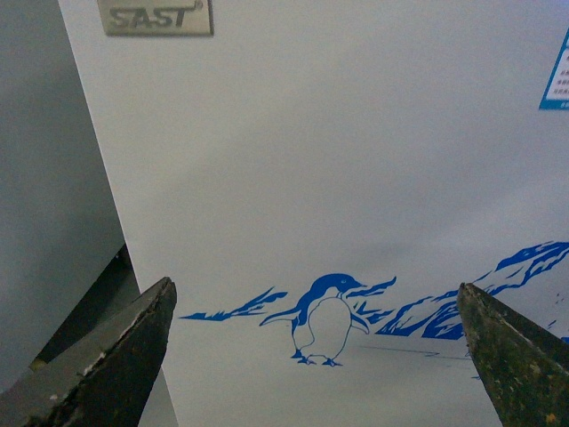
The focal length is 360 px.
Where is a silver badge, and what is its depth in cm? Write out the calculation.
Pixel: (156, 16)
Endpoints: (101, 18), (212, 18)
Apparent size = 212 − 101 = 111 px
True size ≈ 6.9 cm
Depth = focal length × true size ÷ apparent size = 360 × 6.9 ÷ 111 = 22.4 cm
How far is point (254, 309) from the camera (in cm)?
33.9
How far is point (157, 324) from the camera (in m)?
0.09
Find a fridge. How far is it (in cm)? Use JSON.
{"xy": [356, 178], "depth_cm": 25.8}
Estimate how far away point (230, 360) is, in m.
0.39
